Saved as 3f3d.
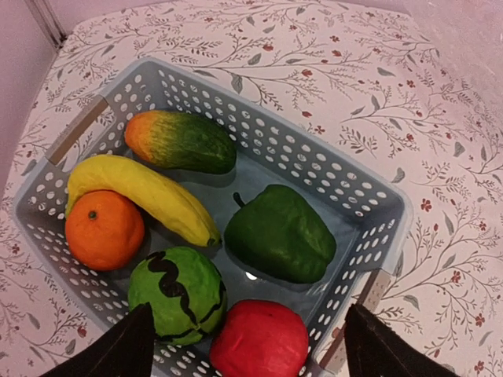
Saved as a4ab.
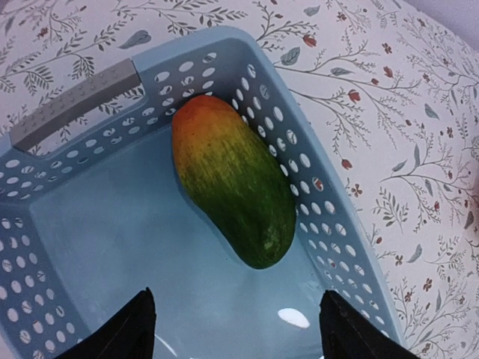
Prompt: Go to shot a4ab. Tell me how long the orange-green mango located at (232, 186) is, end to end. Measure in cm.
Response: 10.9 cm

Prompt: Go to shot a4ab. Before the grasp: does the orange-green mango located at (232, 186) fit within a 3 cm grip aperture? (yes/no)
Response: No

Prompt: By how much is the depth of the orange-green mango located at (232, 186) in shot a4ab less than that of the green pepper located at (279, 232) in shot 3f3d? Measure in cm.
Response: 5.1 cm

